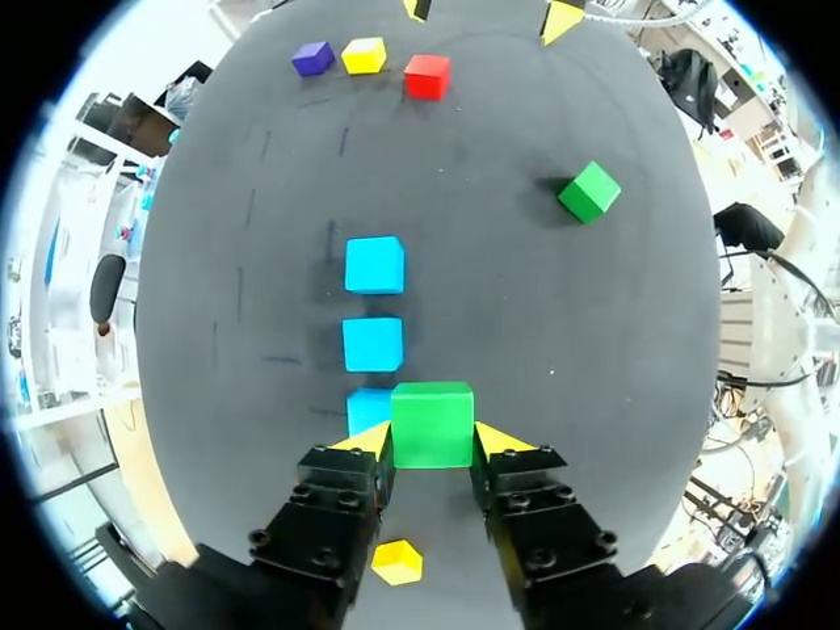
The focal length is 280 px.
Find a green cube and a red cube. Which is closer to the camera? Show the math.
Green cube: pixel (433, 419), depth: about 9.5 cm
Red cube: pixel (429, 85), depth: about 16.3 cm
Compare the depths: 9.5 < 16.3
Answer: green cube
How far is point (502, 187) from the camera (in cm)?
17.8
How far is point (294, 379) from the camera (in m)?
0.183
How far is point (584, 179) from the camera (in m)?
0.147
